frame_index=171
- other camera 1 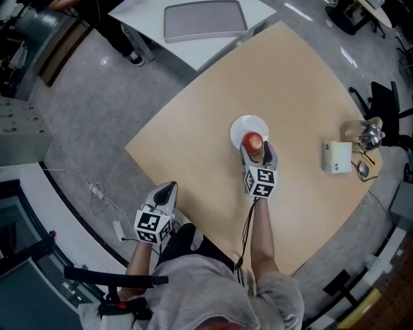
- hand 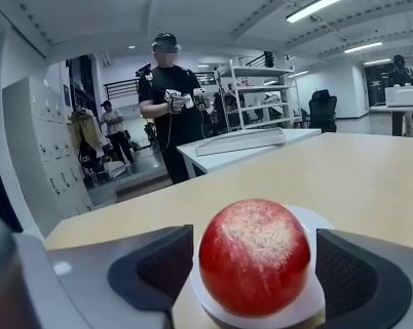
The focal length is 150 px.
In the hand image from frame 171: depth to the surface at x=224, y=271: 0.070 m.
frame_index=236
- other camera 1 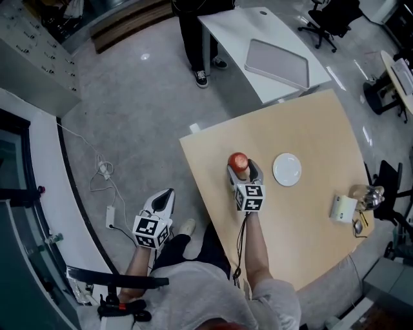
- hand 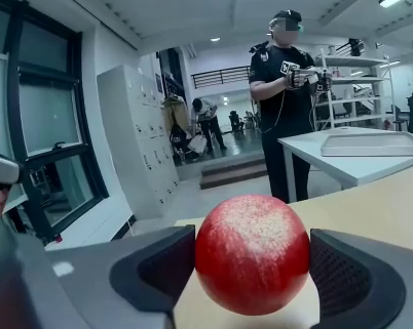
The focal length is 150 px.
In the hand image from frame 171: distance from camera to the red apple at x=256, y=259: 0.066 m.
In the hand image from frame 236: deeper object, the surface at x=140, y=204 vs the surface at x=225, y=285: The surface at x=140, y=204.
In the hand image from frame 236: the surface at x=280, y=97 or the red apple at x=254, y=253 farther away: The surface at x=280, y=97.
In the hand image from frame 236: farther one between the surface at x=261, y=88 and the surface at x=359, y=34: The surface at x=359, y=34.
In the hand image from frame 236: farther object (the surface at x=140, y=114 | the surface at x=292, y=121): The surface at x=140, y=114.
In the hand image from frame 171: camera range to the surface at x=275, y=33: 2.784 m.
